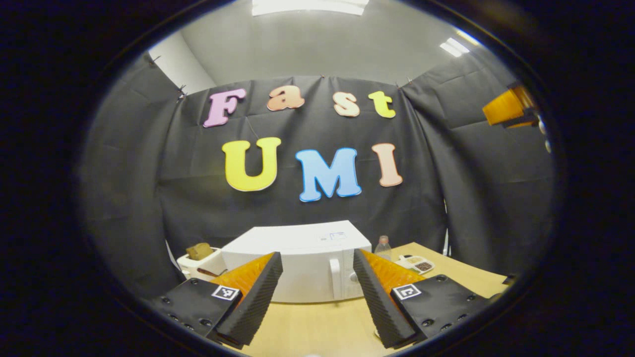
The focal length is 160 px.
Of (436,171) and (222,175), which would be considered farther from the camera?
(436,171)

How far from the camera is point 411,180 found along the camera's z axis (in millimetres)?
958

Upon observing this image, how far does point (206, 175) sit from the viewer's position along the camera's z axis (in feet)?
2.453

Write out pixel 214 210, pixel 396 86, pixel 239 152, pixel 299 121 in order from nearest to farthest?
1. pixel 214 210
2. pixel 239 152
3. pixel 299 121
4. pixel 396 86

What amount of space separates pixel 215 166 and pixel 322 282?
0.841m

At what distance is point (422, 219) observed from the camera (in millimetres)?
893

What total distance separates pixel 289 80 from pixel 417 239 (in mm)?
1659

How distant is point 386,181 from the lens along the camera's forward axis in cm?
93.5

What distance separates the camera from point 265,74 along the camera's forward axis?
1.720 m

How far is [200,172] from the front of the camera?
2.430 feet

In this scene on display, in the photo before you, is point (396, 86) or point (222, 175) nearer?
point (222, 175)

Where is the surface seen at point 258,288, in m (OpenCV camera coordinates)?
(-0.039, 0.081, 0.077)

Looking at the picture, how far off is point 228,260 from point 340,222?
46.1 cm

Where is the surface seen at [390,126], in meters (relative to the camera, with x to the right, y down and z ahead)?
(0.550, -0.467, 1.025)

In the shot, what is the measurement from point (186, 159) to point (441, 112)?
1.735m

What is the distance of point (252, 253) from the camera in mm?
374

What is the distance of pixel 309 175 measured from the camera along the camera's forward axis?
0.884m

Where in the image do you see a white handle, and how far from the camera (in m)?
(335, 279), 0.361 m
